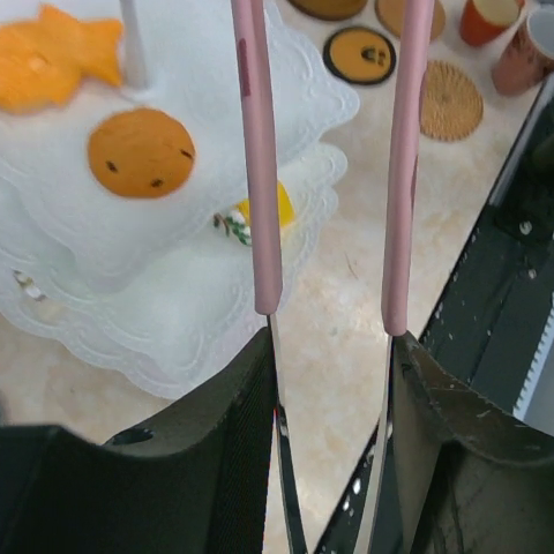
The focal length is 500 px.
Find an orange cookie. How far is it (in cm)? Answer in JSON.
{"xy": [141, 144], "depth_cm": 21.2}
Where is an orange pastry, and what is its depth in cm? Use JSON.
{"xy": [32, 58], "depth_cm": 19.8}
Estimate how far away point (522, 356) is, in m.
0.519
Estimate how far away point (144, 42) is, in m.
0.226
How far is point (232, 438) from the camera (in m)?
0.076
